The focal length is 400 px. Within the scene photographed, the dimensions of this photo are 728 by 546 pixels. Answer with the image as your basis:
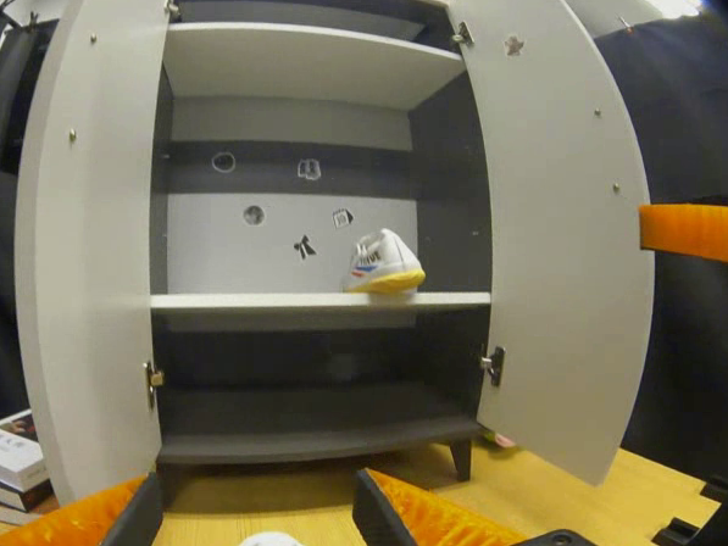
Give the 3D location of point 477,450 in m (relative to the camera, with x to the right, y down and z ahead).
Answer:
(0.206, 0.322, 0.572)

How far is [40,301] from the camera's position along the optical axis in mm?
147

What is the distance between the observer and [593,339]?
1.081ft

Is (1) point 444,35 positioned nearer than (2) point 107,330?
No

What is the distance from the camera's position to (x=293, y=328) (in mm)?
642

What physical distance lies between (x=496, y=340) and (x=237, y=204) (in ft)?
1.655

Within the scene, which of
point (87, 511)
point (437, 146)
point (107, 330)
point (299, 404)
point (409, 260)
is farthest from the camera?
point (437, 146)

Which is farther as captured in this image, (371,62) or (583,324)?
(371,62)

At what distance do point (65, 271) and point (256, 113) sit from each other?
59.6 centimetres

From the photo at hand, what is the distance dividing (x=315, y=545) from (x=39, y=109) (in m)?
0.509

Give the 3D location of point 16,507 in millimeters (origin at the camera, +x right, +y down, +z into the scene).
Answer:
(-389, 315, 234)

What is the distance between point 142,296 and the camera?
1.143 ft

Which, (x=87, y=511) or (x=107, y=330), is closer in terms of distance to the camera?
(x=87, y=511)

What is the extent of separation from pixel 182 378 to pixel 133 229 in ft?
1.215

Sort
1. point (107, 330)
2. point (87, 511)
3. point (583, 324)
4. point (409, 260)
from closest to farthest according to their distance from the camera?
point (87, 511) < point (107, 330) < point (583, 324) < point (409, 260)

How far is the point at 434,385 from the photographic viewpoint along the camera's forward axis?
62.9 cm

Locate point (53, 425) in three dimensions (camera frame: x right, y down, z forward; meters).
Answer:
(-0.159, 0.091, 0.141)

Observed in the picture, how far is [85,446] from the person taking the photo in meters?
0.174

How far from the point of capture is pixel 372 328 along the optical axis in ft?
2.257

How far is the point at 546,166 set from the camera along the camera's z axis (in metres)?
0.398

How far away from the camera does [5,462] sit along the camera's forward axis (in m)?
0.253

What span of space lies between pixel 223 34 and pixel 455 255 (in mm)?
523

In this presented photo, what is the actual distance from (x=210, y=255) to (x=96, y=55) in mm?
506
